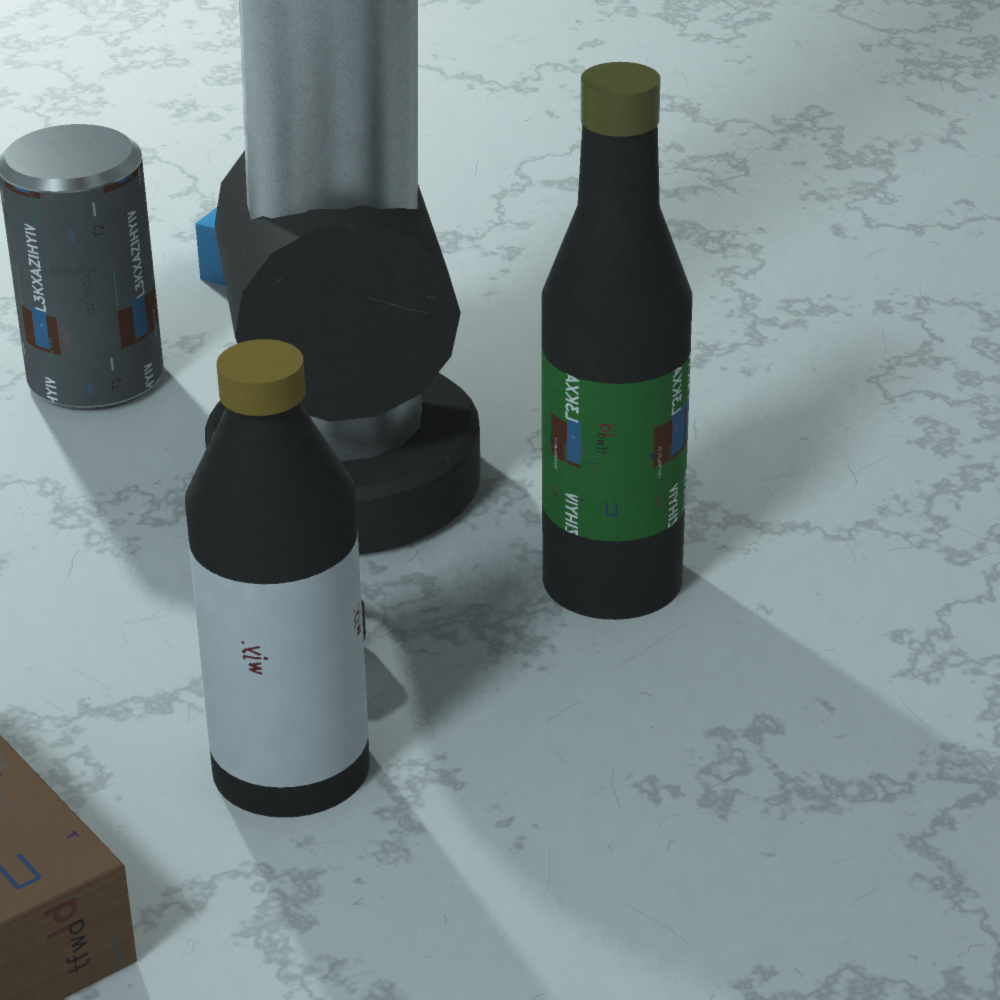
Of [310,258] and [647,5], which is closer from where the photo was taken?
[310,258]

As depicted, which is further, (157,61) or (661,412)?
(157,61)

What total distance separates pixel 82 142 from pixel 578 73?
438 mm

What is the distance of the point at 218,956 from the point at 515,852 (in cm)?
11.7

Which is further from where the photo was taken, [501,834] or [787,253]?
[787,253]

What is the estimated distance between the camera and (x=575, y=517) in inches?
39.47

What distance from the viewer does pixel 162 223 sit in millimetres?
1329

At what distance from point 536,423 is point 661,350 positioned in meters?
0.202

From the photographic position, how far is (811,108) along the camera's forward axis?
1441mm

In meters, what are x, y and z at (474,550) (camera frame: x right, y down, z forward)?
(-0.011, 0.022, 1.068)

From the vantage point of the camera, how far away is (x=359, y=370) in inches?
40.30

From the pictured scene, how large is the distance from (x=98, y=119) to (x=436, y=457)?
0.474 m

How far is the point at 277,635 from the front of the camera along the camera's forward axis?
87.6 centimetres

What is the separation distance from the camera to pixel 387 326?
3.328ft

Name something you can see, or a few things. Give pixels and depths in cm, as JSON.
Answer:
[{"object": "bottle", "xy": [277, 595], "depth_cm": 86.6}]

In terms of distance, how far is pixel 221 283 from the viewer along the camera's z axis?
127.0cm

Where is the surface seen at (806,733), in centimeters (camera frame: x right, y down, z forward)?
(12.0, 9.2, 96.2)

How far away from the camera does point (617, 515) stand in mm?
996
